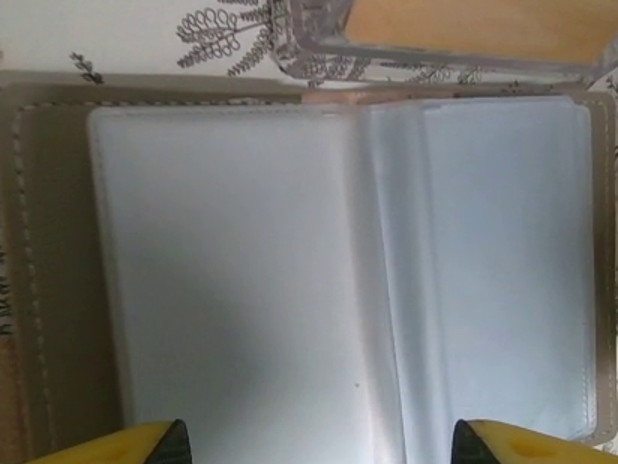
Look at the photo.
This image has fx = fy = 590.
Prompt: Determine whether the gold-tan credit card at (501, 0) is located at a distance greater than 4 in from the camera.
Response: yes

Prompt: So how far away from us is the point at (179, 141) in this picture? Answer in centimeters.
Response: 10.6 cm

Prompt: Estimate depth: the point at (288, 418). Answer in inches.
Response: 4.6 in

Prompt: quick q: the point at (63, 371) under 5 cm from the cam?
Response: no

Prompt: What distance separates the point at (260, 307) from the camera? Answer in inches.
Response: 4.5 in

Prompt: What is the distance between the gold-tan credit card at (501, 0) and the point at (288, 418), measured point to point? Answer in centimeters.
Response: 10.0 cm

